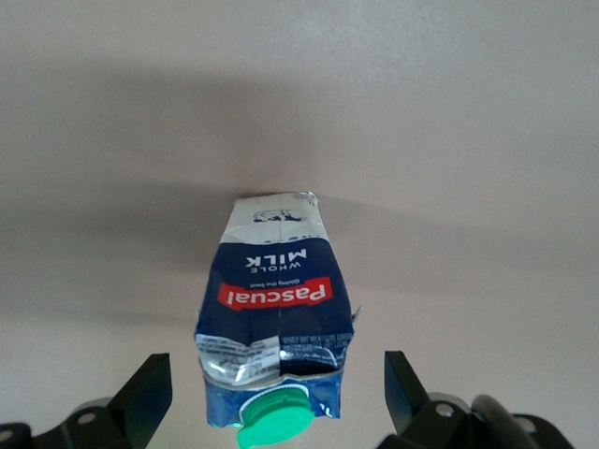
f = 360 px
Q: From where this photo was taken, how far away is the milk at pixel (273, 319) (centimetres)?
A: The camera is 16 cm from the milk at pixel (273, 319).
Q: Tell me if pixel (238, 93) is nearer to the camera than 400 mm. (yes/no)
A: yes
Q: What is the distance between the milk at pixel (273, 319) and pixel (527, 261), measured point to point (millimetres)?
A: About 318 mm.
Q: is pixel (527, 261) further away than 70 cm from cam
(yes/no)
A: no
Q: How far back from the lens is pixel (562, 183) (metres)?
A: It's about 0.33 m away.
